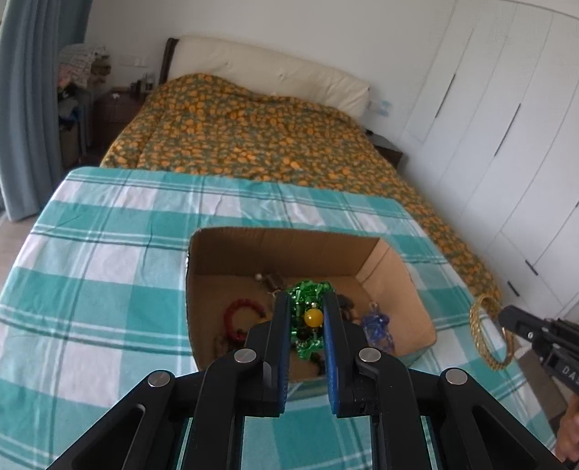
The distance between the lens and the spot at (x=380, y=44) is 2.05m.
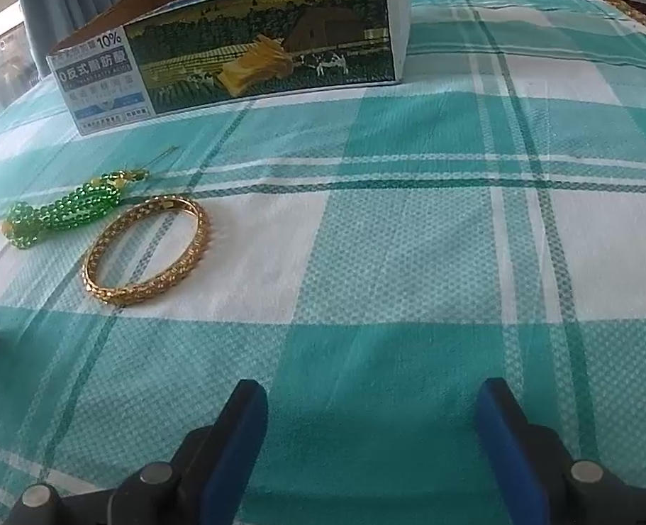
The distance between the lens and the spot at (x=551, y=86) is 0.25m.
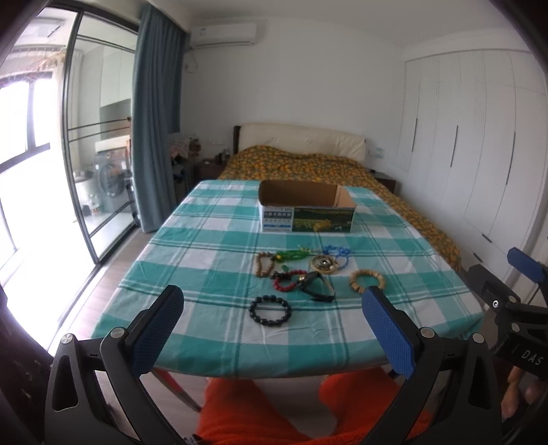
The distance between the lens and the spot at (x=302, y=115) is 2.48m.
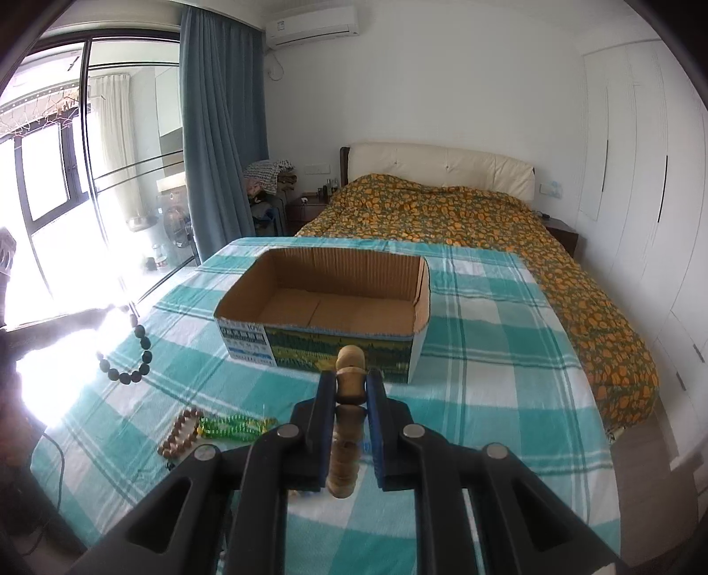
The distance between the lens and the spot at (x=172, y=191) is 2.11m.
